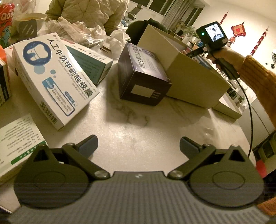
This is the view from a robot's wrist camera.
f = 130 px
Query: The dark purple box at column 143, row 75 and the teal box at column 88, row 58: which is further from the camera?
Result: The dark purple box.
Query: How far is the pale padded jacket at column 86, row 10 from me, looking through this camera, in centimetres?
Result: Around 43.7 cm.
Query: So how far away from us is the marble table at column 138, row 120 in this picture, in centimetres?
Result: Around 22.5 cm.
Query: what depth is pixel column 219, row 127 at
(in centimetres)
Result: Around 35.3 cm.
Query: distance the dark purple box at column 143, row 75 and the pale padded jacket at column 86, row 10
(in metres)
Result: Around 0.526 m.
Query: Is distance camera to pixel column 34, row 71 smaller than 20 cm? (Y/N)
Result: Y.
